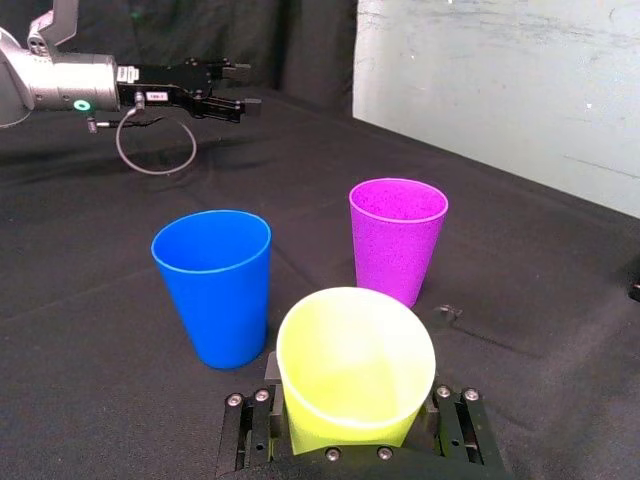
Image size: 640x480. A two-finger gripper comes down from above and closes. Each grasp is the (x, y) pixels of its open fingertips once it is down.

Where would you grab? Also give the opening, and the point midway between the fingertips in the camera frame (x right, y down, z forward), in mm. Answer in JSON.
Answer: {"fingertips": [[142, 295], [291, 268]], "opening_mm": 85, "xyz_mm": [-60, 20, 228]}

